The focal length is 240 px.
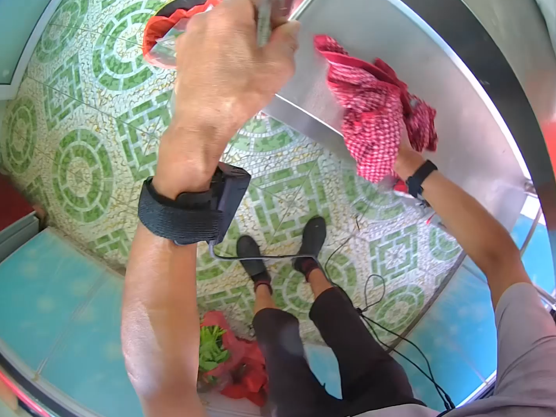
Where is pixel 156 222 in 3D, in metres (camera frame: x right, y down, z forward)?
(-0.076, 0.008, 0.137)

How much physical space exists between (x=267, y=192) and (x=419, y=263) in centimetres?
93.1

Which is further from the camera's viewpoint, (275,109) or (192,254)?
(275,109)

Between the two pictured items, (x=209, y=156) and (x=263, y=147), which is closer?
(x=209, y=156)

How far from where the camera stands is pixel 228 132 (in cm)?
14.3

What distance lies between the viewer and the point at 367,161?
0.394 metres

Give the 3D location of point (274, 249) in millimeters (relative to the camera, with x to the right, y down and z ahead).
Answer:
(-16, 166, 973)

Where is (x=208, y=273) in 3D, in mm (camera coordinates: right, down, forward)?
(-296, 274, 965)

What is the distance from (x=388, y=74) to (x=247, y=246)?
2.591 ft

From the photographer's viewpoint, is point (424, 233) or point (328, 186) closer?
point (328, 186)

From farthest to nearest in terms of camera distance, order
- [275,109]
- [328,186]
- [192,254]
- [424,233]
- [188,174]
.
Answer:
[424,233] → [328,186] → [275,109] → [192,254] → [188,174]

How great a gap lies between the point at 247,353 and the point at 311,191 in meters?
0.808

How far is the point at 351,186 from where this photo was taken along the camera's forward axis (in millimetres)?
941

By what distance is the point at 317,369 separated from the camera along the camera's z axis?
0.942 meters

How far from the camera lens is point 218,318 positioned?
848 mm

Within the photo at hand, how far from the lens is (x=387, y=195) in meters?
0.983

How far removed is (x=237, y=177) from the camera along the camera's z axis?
19.2 cm

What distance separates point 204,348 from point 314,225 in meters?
0.688

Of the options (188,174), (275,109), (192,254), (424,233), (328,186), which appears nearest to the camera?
(188,174)

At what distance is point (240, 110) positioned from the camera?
0.137 meters

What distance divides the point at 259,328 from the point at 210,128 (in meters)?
0.641

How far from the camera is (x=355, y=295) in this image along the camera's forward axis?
1.126 m

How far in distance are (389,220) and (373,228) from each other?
9.0cm
